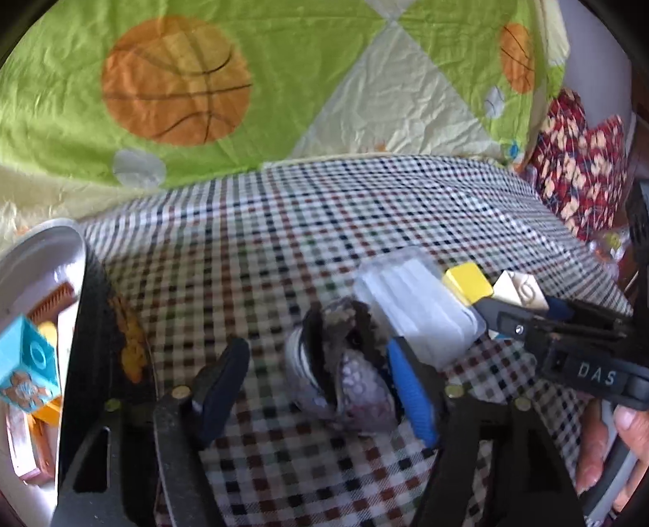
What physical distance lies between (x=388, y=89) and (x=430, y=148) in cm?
13.0

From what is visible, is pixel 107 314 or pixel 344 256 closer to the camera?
pixel 107 314

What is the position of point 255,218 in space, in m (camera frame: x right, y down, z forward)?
(-0.063, -0.042, 0.224)

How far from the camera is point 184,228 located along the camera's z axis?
210mm

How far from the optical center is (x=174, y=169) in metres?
0.25

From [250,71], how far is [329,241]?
19.5 centimetres

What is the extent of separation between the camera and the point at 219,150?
10.00 inches

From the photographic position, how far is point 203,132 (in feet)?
0.74

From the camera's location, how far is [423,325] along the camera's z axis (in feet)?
0.43

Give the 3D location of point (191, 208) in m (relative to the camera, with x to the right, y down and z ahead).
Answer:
(-0.134, -0.057, 0.228)

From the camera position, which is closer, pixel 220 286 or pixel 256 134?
pixel 220 286

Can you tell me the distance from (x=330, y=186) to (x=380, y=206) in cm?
5.9

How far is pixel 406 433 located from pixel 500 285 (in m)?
0.11

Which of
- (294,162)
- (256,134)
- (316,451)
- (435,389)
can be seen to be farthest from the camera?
(294,162)

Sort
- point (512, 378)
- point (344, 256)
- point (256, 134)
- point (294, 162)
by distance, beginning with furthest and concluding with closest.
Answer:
1. point (294, 162)
2. point (256, 134)
3. point (344, 256)
4. point (512, 378)

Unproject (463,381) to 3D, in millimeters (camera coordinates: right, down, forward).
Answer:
(85, 70, 126)

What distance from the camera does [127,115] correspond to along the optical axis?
0.16 meters

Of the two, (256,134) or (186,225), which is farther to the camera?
(256,134)

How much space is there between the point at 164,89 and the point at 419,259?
0.28 metres

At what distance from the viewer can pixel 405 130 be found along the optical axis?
325 mm

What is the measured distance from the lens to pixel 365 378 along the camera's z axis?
0.309 feet

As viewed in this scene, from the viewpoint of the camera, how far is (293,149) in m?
0.30

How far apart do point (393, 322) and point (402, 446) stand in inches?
2.69
